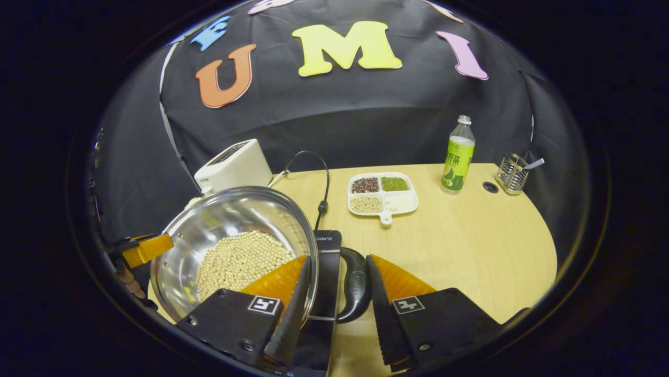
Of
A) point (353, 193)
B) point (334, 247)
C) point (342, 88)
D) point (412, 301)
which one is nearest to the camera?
point (412, 301)

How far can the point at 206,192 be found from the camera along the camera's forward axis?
30.5 cm

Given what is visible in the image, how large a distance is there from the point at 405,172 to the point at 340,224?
0.271 meters

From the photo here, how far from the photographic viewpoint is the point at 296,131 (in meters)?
0.573

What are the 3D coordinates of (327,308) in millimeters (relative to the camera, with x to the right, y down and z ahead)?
(-9, 143, 142)

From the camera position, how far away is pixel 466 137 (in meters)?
0.260

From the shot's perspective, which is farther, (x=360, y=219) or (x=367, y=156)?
(x=367, y=156)

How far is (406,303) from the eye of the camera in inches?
2.44

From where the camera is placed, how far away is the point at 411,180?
42.6 cm

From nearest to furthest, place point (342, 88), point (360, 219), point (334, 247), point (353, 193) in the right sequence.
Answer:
point (334, 247) < point (360, 219) < point (353, 193) < point (342, 88)

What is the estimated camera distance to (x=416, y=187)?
398mm

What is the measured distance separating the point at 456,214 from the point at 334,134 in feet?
1.578

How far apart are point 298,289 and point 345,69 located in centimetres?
63.7

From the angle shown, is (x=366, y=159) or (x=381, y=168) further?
(x=366, y=159)

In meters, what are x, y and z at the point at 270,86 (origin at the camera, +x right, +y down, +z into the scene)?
(-0.235, -0.435, 0.461)

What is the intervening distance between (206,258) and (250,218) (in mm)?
115

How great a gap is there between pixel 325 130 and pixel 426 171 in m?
0.377

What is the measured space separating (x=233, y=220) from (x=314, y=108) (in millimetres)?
484

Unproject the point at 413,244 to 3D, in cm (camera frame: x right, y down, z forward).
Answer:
(14.2, 10.7, 26.9)

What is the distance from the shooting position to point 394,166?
0.496 m

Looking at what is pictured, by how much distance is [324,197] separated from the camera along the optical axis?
41.7 centimetres

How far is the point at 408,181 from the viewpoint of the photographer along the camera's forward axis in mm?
399

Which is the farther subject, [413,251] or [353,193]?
[353,193]
